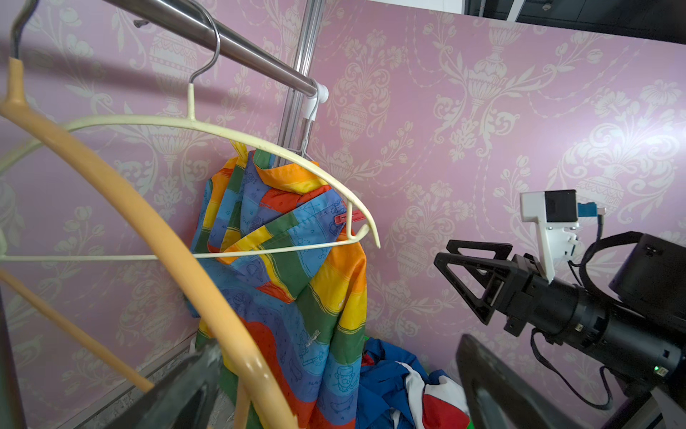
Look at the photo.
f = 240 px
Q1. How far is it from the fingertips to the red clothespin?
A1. About 28 centimetres.

